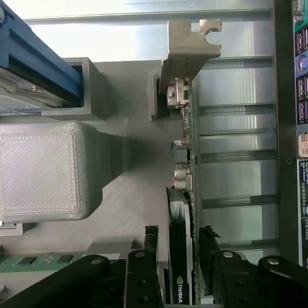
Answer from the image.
The silver bracket at (188, 52) and the gpu at (182, 193) are 3.2 inches apart.
The camera is separated from the gpu at (182, 193) by 5.8 inches.
Out of the spot at pixel (254, 246) and the silver bracket at (188, 52), closest to the camera is the silver bracket at (188, 52).
Of the spot at pixel (46, 59) and the spot at pixel (238, 226), the camera is closer to the spot at pixel (46, 59).
